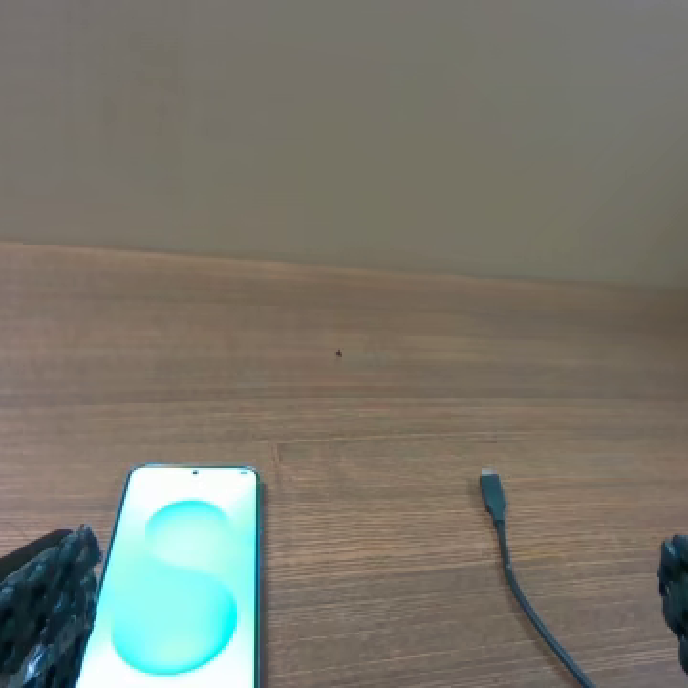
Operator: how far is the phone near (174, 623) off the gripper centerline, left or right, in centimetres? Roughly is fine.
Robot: Left by 9 centimetres
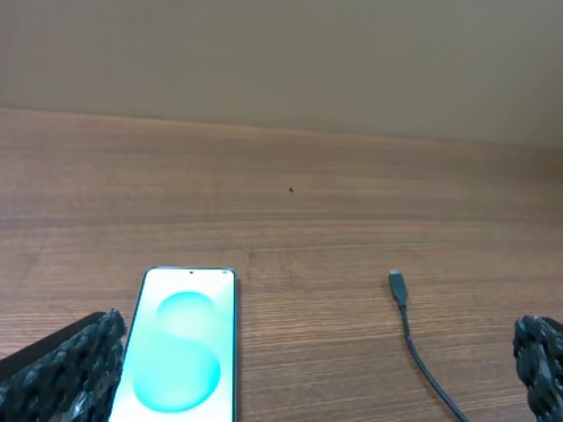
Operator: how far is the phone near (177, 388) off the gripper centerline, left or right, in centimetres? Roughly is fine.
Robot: Left by 9 centimetres
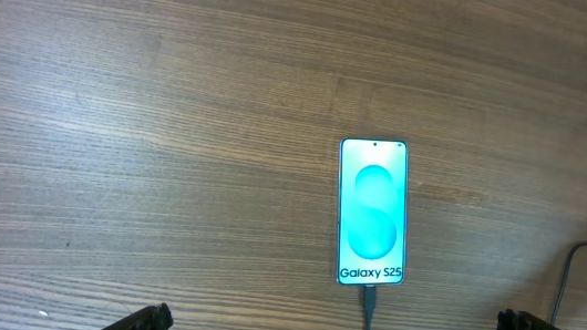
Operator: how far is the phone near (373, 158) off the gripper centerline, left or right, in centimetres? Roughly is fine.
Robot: Right by 3 centimetres
